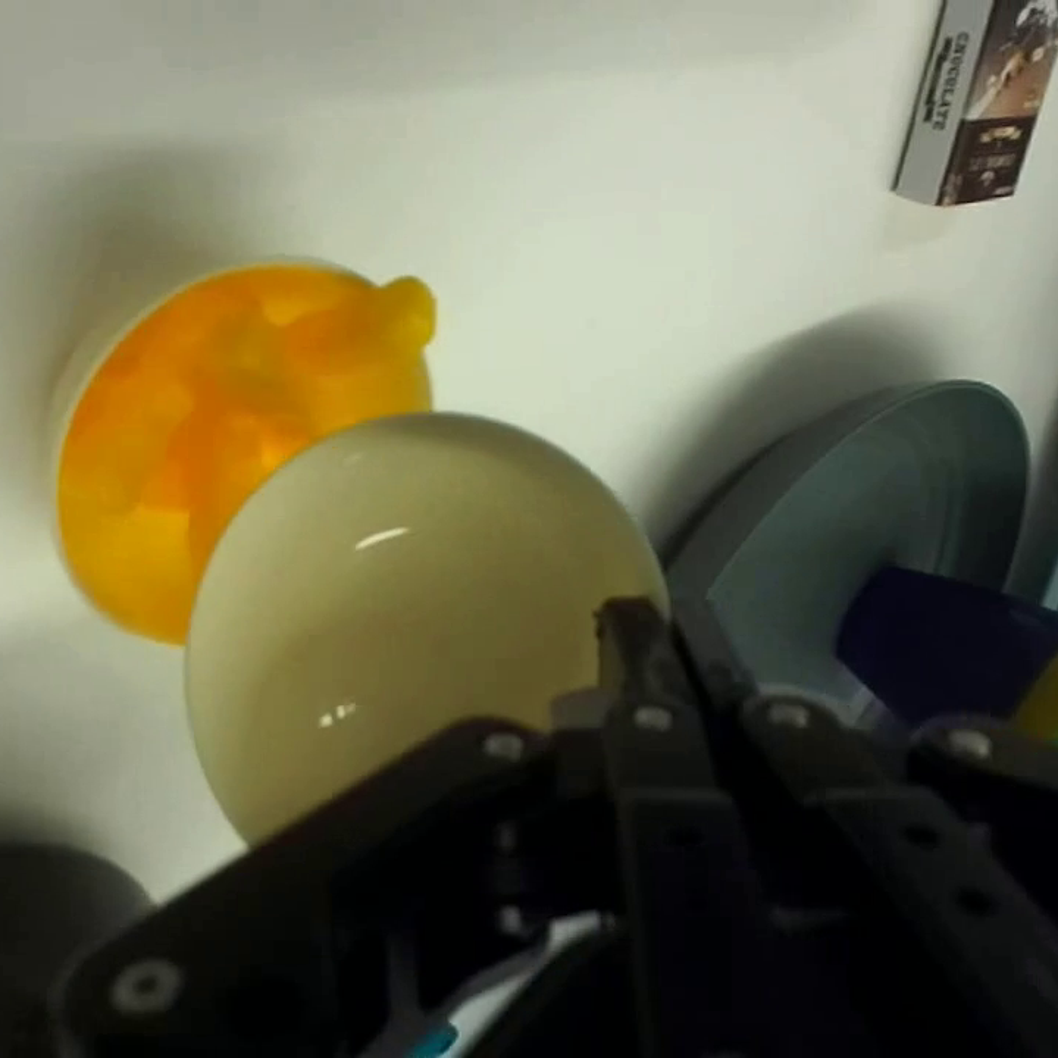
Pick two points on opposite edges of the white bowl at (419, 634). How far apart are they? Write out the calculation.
Real size: about 7.8 cm
Opposite edges: (185, 683), (624, 506)
Size in the image = sqrt((624 - 185)^2 + (683 - 506)^2) = 473 px
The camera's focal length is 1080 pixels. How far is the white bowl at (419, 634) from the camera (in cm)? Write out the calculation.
Depth = focal length * real size / size in the image = 1080 * 7.8 / 473 = 17.8 cm
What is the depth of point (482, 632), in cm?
17.3
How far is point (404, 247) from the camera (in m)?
0.258
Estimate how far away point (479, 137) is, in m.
0.257
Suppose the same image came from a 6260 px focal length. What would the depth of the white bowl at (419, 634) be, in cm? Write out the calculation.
Depth = focal length * real size / size in the image = 6260 * 7.8 / 473 = 103.2 cm
